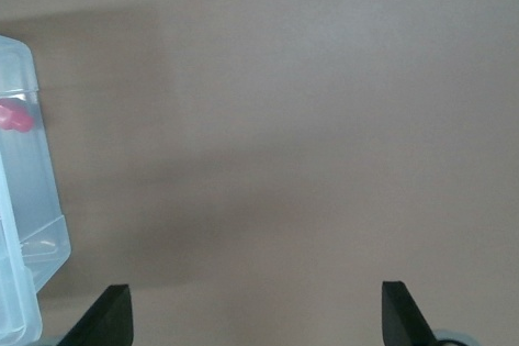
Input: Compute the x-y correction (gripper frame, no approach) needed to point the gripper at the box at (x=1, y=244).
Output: 12 inches left, then 4 inches down
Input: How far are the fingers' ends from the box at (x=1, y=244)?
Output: about 17 inches
